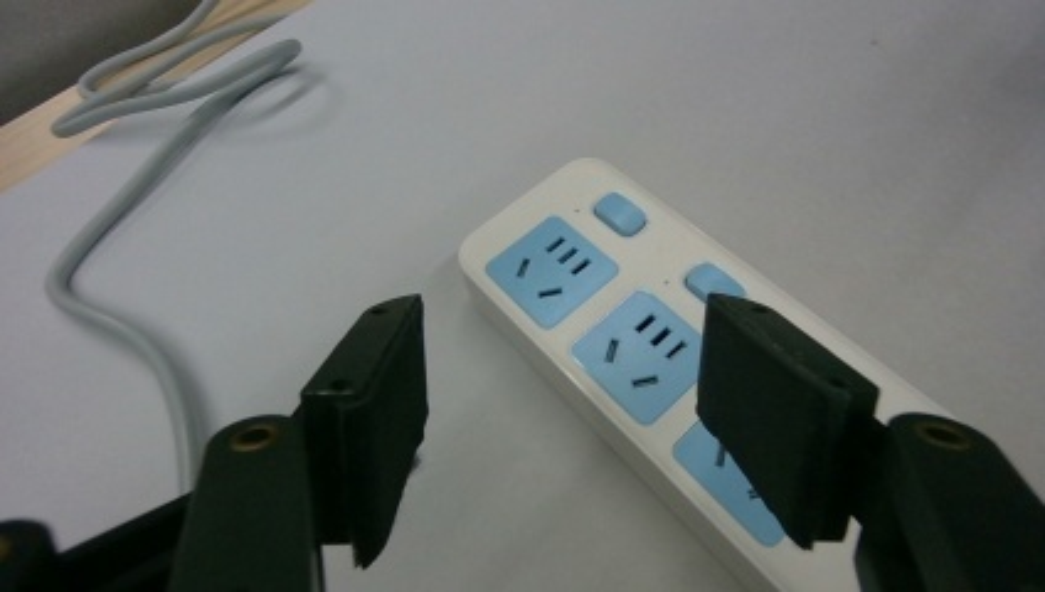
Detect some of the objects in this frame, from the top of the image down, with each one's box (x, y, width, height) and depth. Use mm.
1. gray cable: [47, 0, 254, 491], 285 mm
2. white power strip: [458, 160, 488, 432], 179 mm

